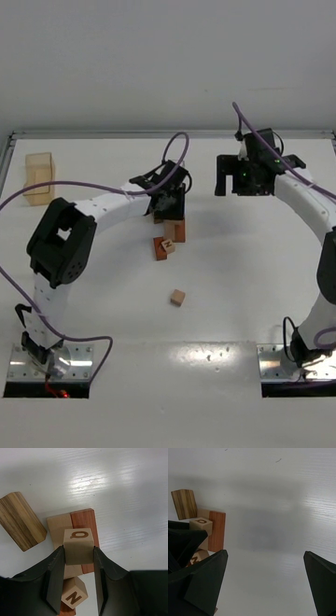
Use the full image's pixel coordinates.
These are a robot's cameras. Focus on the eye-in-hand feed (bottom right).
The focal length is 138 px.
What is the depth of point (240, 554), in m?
0.309
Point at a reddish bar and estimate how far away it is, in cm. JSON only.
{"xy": [217, 531], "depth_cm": 29.2}
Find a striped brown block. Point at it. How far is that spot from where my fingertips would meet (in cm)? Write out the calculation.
Where the fingertips would meet: pixel (264, 553), depth: about 14.9 cm
Striped brown block: pixel (183, 503), depth: about 27.6 cm
Ahead = object depth - fingertip depth = 27.6 - 14.9 = 12.7 cm
Right of the fingertips: about -16.6 cm
Down from the fingertips: about -8.2 cm
Distance = sqrt(ahead^2 + right^2 + down^2) = sqrt(12.7^2 + (-16.6)^2 + (-8.2)^2) = 22.5 cm
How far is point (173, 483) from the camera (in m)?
0.303
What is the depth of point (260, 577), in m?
0.312
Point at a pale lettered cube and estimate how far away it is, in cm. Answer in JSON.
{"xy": [201, 524], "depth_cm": 25.0}
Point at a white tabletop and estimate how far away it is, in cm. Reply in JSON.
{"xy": [310, 500], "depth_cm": 25.5}
